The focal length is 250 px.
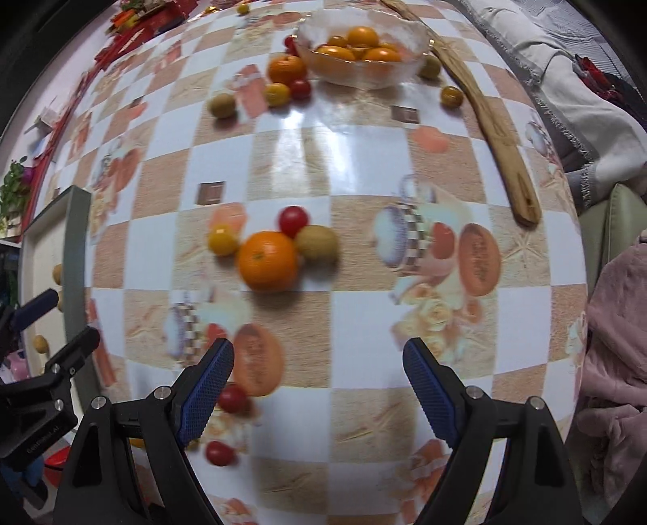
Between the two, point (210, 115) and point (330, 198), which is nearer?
point (330, 198)

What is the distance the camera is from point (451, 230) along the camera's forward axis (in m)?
0.159

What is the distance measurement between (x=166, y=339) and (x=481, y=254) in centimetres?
25.4

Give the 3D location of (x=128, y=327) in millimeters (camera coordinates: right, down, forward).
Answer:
(-174, 47, 176)

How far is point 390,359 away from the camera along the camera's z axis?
0.155m

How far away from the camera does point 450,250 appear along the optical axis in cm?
15.8

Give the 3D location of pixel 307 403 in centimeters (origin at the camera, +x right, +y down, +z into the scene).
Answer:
(-0.7, 8.9, 15.7)

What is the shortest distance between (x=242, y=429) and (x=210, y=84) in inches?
13.37

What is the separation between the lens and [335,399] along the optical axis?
0.511ft

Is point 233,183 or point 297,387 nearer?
point 297,387

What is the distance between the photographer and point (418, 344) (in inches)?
4.00

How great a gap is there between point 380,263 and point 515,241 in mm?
119

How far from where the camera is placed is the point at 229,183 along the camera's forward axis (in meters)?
0.179

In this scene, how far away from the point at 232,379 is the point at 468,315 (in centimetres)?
17.6

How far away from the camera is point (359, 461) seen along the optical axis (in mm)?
148

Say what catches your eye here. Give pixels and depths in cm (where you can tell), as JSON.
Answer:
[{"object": "glass bowl", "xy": [416, 38]}, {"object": "orange", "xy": [267, 260], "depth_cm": 13.7}, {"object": "checkered tabletop", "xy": [364, 170], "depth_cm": 17.0}]

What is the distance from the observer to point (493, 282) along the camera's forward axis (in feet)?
0.499
